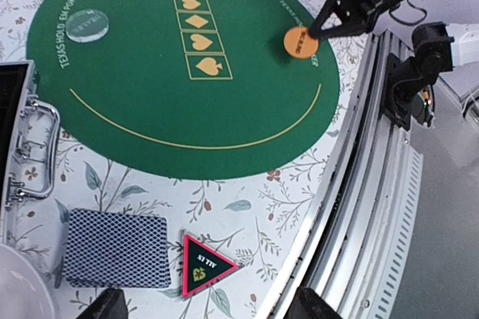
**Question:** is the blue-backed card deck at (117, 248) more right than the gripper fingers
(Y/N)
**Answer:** N

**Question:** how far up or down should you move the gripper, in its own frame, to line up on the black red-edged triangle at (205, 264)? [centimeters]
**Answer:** down: 11.2cm

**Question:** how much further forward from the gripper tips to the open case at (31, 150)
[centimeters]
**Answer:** 17.5cm

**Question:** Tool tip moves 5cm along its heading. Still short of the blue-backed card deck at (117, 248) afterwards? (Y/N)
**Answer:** Y

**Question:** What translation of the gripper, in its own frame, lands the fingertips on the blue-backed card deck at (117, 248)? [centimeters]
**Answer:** left: 7.8cm, down: 7.9cm and forward: 10.9cm

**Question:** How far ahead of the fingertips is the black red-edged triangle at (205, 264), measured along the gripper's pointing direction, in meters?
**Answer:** 0.125m

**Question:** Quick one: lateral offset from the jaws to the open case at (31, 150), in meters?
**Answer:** left: 0.186m

